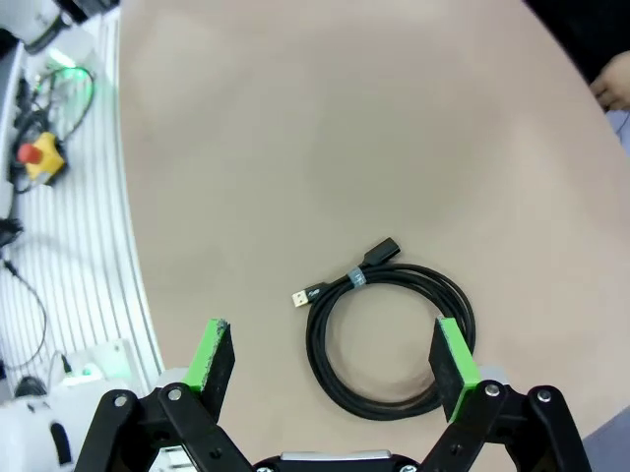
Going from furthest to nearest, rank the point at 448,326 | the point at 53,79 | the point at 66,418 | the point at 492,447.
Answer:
the point at 53,79 → the point at 66,418 → the point at 492,447 → the point at 448,326

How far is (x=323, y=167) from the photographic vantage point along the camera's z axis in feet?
1.175

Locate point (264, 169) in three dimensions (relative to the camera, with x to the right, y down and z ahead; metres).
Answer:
(-0.055, -0.079, 0.367)

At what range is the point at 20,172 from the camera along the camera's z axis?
620 mm

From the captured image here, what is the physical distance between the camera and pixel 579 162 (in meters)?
0.319

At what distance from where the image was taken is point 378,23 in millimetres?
388

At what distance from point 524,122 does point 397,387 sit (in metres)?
0.315

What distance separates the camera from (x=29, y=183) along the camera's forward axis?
2.002ft

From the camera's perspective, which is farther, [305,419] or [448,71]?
[448,71]

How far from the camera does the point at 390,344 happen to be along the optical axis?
1.040 ft

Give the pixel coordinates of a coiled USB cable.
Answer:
[390, 335]

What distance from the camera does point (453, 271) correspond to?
32.1cm

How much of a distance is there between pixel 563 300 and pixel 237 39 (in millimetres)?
497

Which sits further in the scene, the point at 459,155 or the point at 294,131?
the point at 294,131

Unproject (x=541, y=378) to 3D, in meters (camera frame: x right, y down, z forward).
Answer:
(0.224, 0.133, 0.288)

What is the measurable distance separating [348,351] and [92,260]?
19.18 inches

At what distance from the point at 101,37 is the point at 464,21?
0.819 metres

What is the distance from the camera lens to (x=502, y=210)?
324 millimetres
